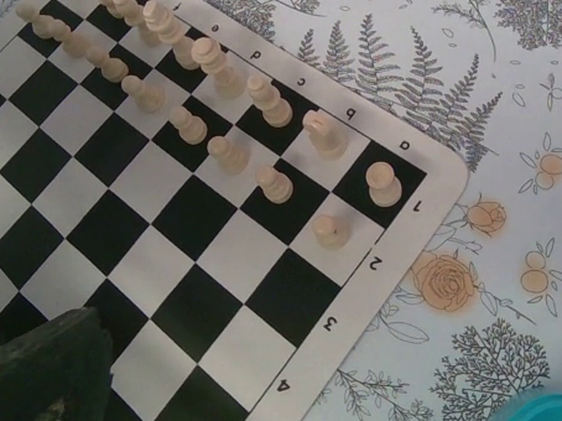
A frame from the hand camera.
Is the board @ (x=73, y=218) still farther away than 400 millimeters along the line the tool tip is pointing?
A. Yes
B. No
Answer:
B
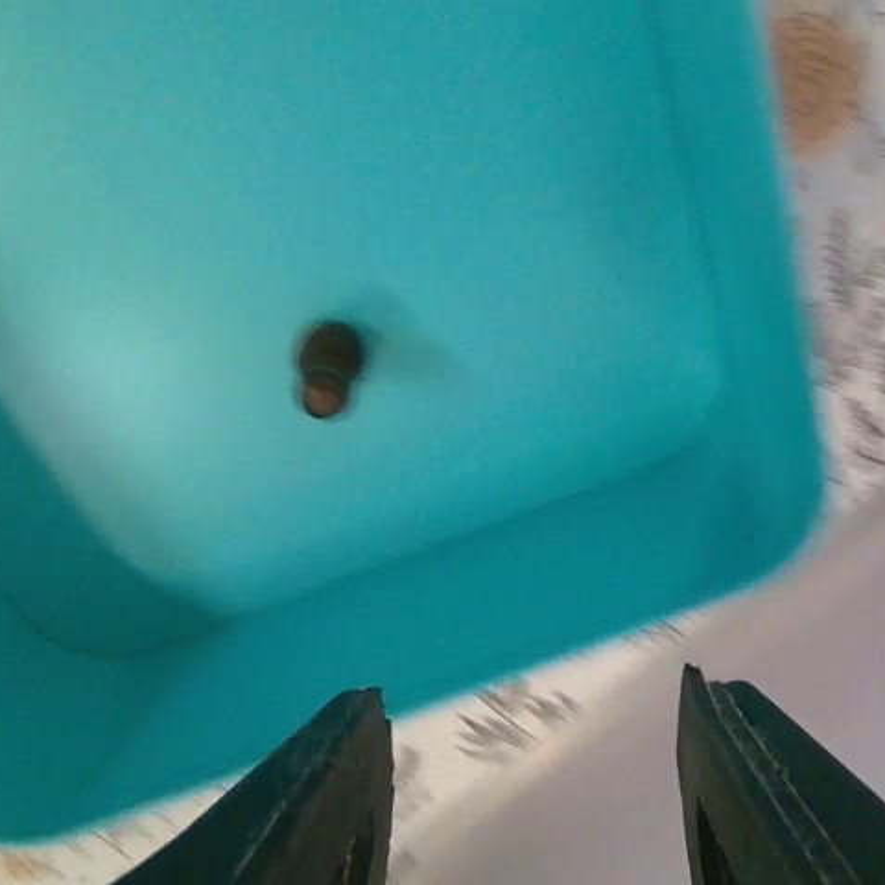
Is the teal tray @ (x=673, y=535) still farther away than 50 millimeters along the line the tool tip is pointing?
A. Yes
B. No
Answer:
A
